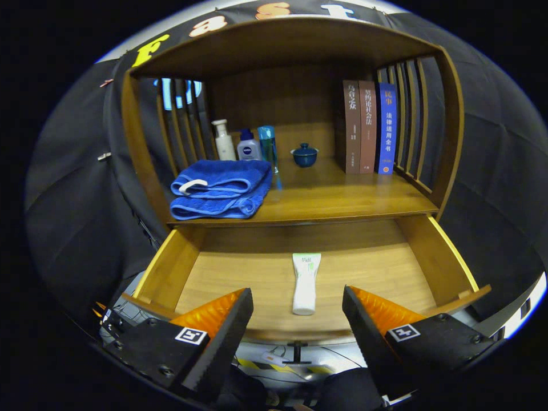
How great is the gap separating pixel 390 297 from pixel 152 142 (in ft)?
4.219

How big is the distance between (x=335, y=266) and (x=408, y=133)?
364 mm

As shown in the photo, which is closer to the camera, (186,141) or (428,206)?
(428,206)

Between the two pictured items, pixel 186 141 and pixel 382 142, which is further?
pixel 186 141

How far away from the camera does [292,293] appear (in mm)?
282

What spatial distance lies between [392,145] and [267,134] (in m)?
0.296

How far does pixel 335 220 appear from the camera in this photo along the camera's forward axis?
0.277m

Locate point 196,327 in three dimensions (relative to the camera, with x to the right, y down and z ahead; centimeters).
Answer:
(-4.7, 7.6, 7.6)

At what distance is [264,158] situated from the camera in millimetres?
461

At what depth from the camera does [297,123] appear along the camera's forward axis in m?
0.509

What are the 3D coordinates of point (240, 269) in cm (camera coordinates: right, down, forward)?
(-6.9, 14.2, 34.5)

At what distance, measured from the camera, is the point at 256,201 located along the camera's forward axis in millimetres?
325

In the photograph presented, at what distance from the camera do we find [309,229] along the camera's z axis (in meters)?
0.417

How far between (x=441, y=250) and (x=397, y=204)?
0.125 metres

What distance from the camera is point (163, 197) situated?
32.2 cm

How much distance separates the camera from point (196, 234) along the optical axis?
0.400 m

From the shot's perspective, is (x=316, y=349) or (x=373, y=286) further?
(x=373, y=286)
